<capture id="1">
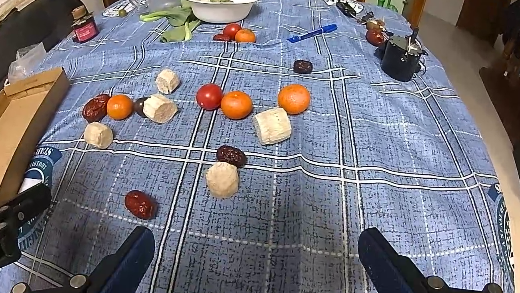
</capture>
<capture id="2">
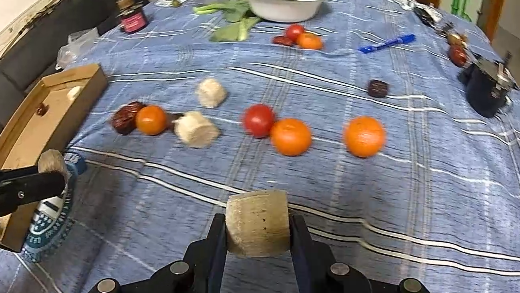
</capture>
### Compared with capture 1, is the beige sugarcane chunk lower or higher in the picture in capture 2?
lower

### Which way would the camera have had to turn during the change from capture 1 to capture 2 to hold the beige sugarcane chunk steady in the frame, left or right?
right

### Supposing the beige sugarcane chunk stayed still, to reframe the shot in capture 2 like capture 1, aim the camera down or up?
down

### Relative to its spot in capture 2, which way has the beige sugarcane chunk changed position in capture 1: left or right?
left

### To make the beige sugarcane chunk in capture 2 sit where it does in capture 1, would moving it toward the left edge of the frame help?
yes

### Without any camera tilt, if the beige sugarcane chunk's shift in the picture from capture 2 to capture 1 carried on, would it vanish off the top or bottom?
top

